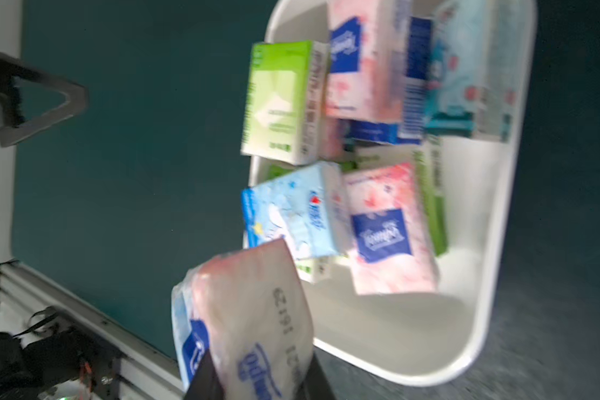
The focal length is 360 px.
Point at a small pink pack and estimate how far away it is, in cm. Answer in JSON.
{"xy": [371, 12], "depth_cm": 20.3}
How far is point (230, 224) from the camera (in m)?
0.381
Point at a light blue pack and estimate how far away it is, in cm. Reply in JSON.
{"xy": [295, 208], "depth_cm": 23.6}
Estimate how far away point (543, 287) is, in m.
0.232
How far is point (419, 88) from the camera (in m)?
0.229
